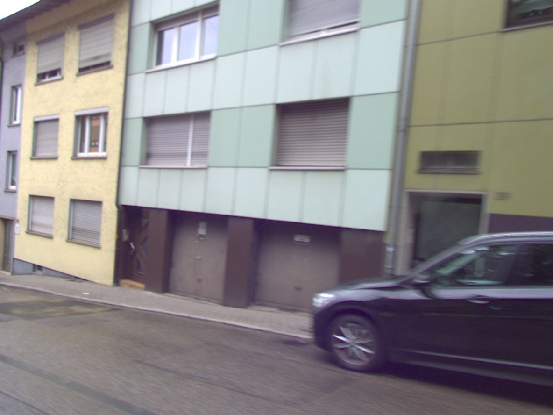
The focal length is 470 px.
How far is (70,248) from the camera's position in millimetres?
14886

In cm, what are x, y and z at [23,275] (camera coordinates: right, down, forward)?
(-963, 252, 1671)

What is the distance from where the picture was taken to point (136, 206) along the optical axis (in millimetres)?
13215

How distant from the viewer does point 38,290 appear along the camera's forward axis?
12.6 metres

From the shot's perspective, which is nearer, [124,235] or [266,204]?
[266,204]

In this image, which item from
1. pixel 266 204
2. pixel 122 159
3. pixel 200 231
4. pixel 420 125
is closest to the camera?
pixel 420 125

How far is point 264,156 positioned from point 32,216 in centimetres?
1118

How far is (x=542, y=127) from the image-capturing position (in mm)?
7338

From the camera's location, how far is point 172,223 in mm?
12283

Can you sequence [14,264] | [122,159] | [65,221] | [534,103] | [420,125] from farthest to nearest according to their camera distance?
1. [14,264]
2. [65,221]
3. [122,159]
4. [420,125]
5. [534,103]

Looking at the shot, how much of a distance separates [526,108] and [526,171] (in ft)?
3.00

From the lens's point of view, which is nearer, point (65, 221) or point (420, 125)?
point (420, 125)

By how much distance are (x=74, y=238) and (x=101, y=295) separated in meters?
4.09

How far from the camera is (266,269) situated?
10.5 meters

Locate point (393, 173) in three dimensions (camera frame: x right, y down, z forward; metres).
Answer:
(2.05, -0.58, 8.64)

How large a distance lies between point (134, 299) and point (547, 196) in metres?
8.72

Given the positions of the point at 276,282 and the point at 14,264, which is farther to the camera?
the point at 14,264

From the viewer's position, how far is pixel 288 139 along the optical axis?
10.2m

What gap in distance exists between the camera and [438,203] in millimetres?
8536

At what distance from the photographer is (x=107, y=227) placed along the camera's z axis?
45.0 feet

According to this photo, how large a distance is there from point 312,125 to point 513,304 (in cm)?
601

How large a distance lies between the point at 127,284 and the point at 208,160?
181 inches

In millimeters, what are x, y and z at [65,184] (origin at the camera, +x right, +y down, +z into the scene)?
(-7186, -770, 15232)
